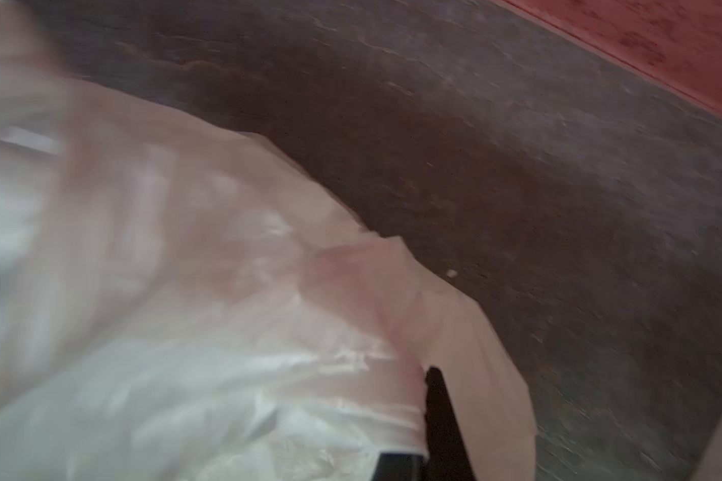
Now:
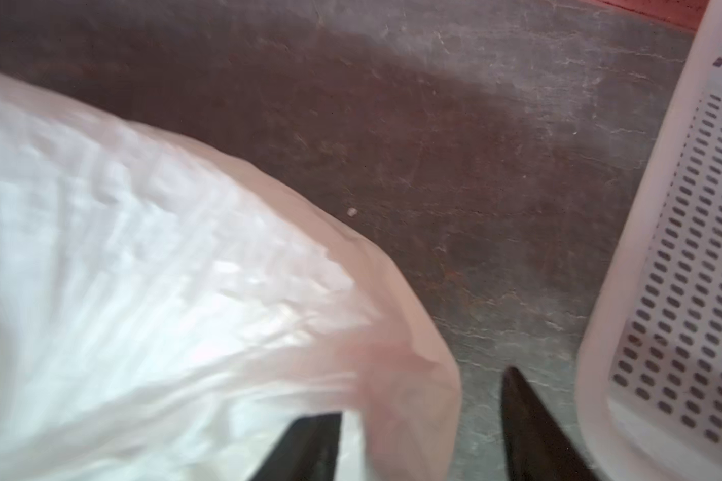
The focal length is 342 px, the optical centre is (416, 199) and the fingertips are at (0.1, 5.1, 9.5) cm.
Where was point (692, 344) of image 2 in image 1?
out of view
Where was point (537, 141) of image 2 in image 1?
[653, 250]
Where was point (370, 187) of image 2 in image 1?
[473, 252]
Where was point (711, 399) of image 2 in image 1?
out of view
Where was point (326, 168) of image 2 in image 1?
[433, 222]
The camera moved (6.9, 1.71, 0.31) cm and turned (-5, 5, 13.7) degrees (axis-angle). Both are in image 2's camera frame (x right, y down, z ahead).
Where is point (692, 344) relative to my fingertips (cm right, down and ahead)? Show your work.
Match in image 1: out of view, so can't triangulate
Depth: about 24.7 cm
Right of the camera: about 20.0 cm
Down from the camera: about 9.8 cm
From the fingertips = (right, down, depth) - fingertips = (20.0, 9.8, 24.7) - (0.1, 5.1, 9.5) = (19.9, 4.7, 15.2) cm
Would closing now pinch that exact spot? no
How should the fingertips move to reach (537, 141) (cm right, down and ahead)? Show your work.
Match in image 1: (653, 250)
Lens distortion: small
With the camera's turn undone = (653, 250) rotated by (5, -5, -13.7) degrees = (613, 167)
Disparity in x = 613 - 537 = 76 px
Pixels from centre = 613 - 416 = 197 px
Depth = (focal length * move right - pixels from centre * move ahead) / disparity = (342 * 6.9 - 197 * 0.31) / 76 = (2359.8 - 61.07) / 76 = 2298.73 / 76 = 30.2 cm
Right of the camera: about 10.7 cm
Down from the camera: about -4.9 cm
From the fingertips = (right, down, depth) - fingertips = (10.7, -4.9, 30.2) - (0.1, 5.1, 9.5) = (10.6, -10.0, 20.7) cm
Would closing now pinch that exact spot? no
